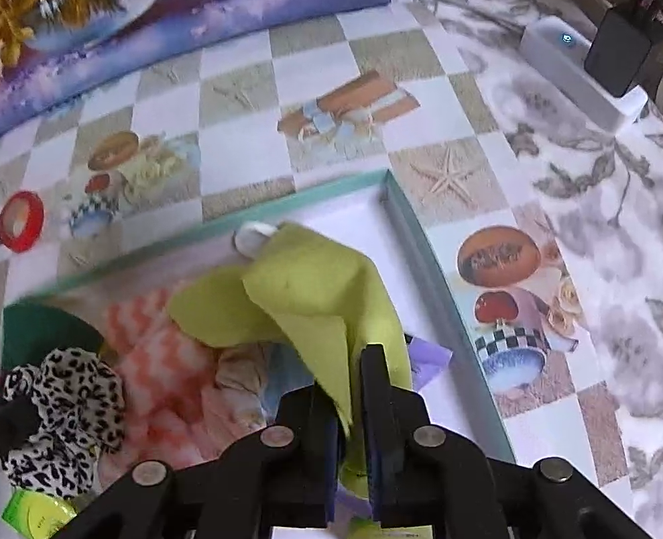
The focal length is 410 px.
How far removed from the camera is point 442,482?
0.217ft

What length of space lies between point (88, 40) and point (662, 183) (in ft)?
1.718

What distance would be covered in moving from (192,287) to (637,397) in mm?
264

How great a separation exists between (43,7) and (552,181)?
471mm

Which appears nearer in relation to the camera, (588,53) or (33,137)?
(588,53)

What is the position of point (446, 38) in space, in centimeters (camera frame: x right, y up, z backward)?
(9.8, 19.7, -30.4)

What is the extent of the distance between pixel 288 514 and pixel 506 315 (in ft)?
0.620

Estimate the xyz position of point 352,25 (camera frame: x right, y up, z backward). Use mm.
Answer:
(18, 219, -324)

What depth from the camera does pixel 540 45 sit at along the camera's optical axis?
10.59 inches

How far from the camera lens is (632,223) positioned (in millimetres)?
230

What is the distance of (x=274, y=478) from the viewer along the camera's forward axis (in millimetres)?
73

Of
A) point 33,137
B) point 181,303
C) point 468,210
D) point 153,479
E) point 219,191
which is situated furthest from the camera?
point 33,137

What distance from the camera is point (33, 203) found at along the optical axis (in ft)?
0.923

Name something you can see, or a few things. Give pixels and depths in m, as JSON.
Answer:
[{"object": "lime-green cloth", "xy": [315, 291], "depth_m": 0.154}]

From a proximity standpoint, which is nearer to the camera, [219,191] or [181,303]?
[181,303]

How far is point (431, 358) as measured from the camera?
0.622 ft

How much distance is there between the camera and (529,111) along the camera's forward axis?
0.271m

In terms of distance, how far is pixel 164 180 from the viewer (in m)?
0.284
